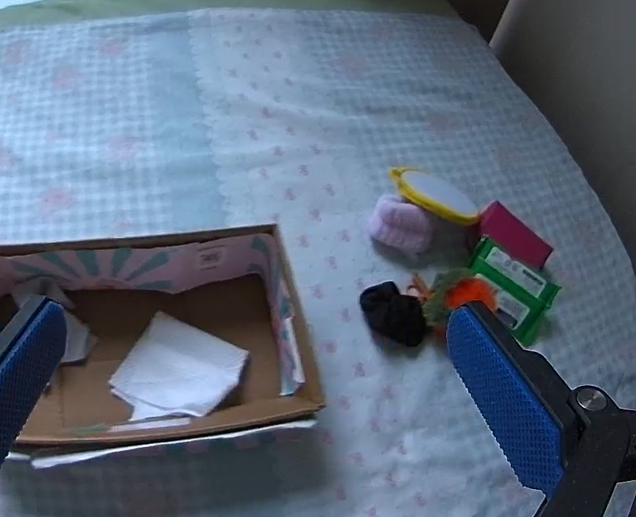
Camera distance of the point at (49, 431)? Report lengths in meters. 0.360
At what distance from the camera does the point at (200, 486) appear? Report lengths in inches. 14.8
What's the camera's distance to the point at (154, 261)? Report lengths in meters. 0.391
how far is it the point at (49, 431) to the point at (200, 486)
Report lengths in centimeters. 15.2
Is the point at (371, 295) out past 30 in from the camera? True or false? false
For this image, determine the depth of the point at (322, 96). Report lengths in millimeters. 602
